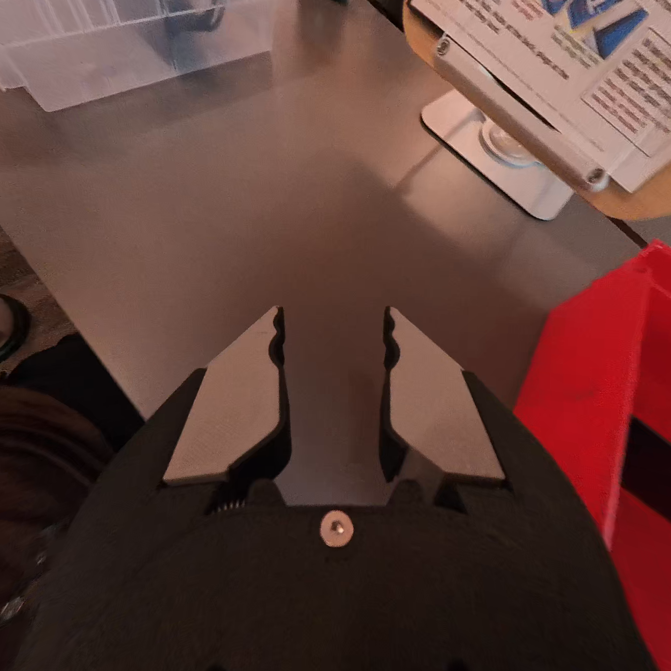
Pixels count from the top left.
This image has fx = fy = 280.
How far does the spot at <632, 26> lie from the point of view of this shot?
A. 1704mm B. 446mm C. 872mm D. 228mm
D. 228mm
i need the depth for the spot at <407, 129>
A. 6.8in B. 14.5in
B. 14.5in
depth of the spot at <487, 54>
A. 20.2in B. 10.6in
B. 10.6in
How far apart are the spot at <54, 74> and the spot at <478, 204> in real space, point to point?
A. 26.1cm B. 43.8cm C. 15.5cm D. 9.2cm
B. 43.8cm
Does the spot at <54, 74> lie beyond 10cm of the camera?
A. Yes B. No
A. Yes
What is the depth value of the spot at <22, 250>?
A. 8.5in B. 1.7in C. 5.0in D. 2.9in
A. 8.5in
